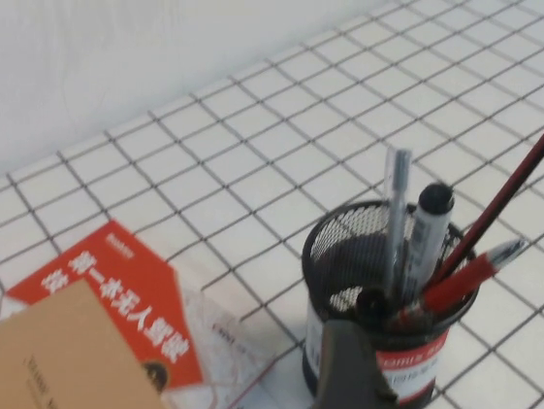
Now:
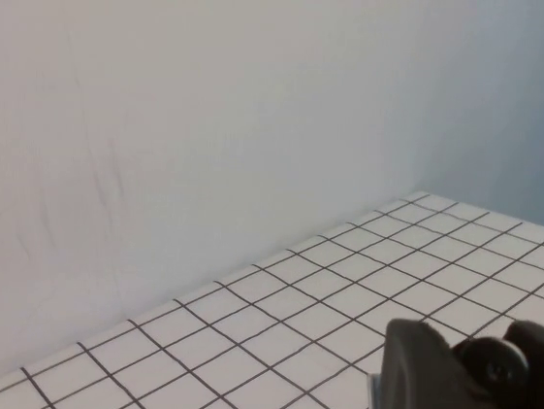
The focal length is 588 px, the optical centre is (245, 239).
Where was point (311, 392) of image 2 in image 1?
[344, 162]
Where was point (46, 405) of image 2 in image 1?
[128, 163]
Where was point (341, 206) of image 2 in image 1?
out of view
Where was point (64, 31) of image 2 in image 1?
out of view
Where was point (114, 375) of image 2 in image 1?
[182, 142]
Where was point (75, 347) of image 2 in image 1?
[147, 116]
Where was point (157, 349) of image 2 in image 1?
[215, 121]
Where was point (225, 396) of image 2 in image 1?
[273, 163]
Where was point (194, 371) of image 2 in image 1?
[247, 141]
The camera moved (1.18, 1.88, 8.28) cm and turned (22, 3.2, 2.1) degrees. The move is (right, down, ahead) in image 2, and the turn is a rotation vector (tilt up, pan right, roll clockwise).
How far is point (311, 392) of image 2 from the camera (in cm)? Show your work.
Match in image 1: (344, 162)
Lens distortion: small
Without the rotation = (344, 162) rotated by (-22, -3.2, -2.1) degrees = (313, 388)
Disparity in y = 388 − 392 = -4 px, too small to triangulate
Depth ≈ 44.3 cm
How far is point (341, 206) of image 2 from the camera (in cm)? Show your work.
Match in image 1: out of view, so can't triangulate
Depth ≈ 67.6 cm
